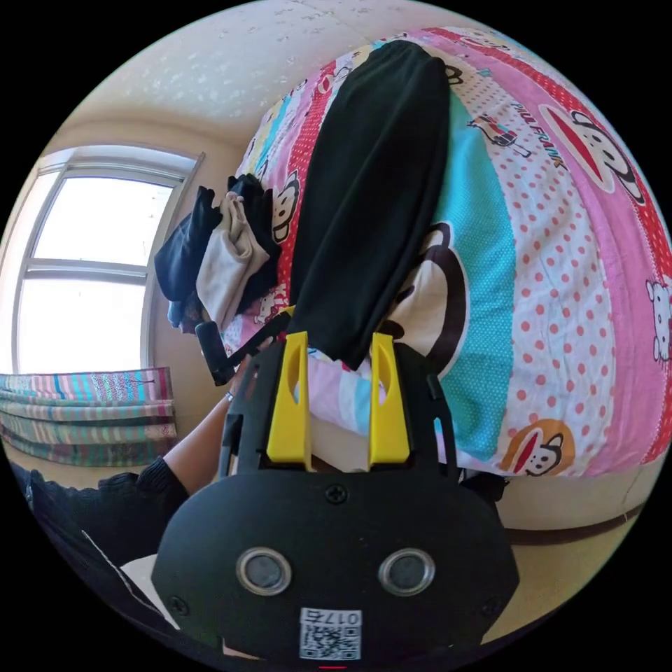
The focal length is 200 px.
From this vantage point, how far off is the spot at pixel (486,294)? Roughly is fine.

Its depth is about 12 cm.

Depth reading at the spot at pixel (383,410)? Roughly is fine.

Somewhere near 7 cm.

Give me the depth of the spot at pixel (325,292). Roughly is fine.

Estimated at 20 cm.

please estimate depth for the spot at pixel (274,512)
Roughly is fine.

About 4 cm.

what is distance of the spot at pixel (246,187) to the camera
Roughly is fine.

Roughly 41 cm.

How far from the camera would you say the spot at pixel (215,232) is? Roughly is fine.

Close to 29 cm.

